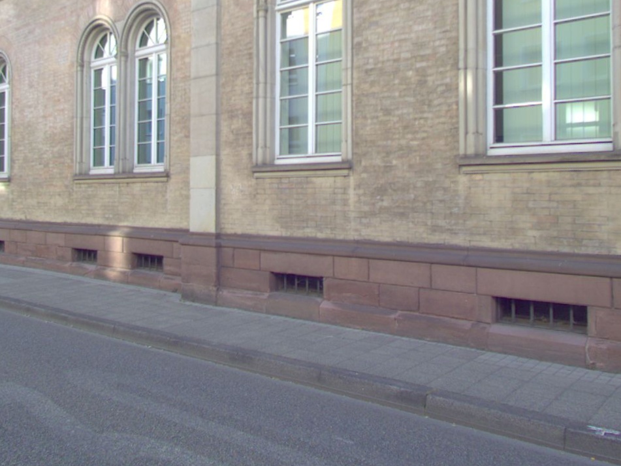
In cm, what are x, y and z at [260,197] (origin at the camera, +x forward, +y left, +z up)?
(828, 64, 44)

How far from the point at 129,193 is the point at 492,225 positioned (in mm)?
6294

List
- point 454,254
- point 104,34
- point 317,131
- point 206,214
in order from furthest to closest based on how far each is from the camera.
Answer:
point 104,34 > point 206,214 > point 317,131 > point 454,254

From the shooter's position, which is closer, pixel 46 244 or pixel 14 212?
pixel 46 244

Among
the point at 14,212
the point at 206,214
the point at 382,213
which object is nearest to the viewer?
the point at 382,213

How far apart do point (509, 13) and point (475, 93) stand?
1.08m

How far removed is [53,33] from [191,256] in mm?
6112

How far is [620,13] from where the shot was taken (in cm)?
564

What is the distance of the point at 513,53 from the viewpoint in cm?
693

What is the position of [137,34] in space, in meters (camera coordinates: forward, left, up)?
(10.65, 2.94, 3.27)

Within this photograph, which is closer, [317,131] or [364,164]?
[364,164]

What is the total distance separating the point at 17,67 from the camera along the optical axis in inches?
510

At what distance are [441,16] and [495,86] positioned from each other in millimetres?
894

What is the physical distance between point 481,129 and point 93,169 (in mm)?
7599

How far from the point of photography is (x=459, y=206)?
21.7 ft

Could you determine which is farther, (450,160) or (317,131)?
(317,131)

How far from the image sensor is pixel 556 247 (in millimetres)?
6064

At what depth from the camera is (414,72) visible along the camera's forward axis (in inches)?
271

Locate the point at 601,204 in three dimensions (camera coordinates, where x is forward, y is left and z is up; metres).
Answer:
(5.83, -2.47, 0.24)

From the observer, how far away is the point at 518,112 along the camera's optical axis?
691 centimetres

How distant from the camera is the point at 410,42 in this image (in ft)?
22.6

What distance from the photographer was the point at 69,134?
1169cm

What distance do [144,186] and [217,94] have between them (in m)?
2.45
